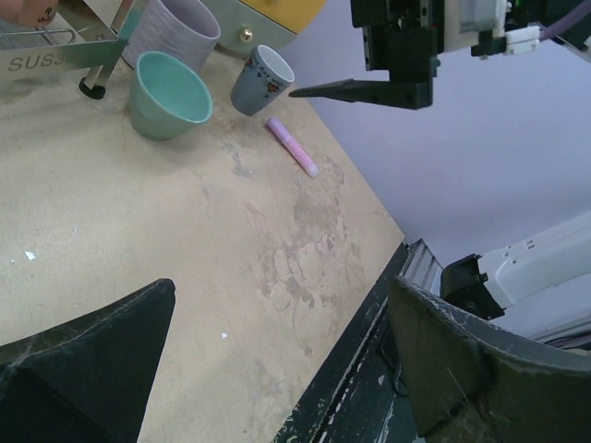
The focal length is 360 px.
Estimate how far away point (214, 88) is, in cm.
53.6
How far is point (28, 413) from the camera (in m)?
0.068
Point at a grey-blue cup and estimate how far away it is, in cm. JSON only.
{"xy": [261, 78], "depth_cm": 50.3}
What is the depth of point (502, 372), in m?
0.067
